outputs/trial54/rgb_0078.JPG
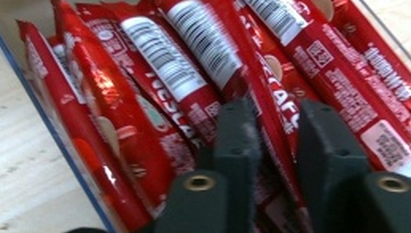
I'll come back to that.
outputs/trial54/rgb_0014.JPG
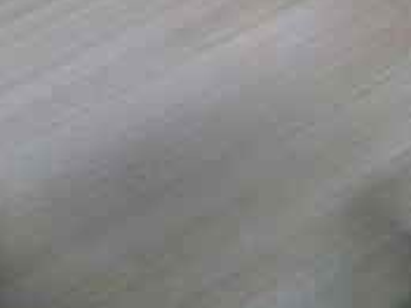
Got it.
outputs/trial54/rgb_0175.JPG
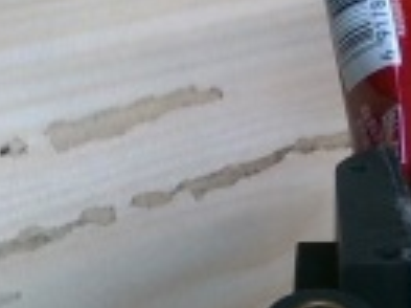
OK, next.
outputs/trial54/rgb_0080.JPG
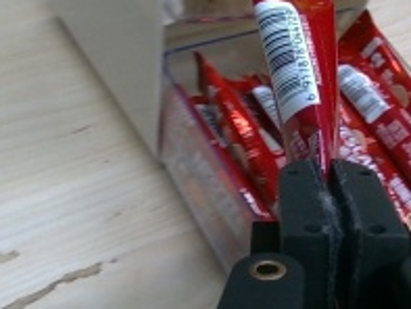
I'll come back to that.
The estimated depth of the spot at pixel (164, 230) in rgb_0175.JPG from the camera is 0.167 metres.
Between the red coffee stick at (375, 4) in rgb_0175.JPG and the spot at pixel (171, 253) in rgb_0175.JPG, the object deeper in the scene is the spot at pixel (171, 253) in rgb_0175.JPG.
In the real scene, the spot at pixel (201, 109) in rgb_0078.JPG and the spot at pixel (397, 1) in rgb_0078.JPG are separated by 0.207 metres, point to point.
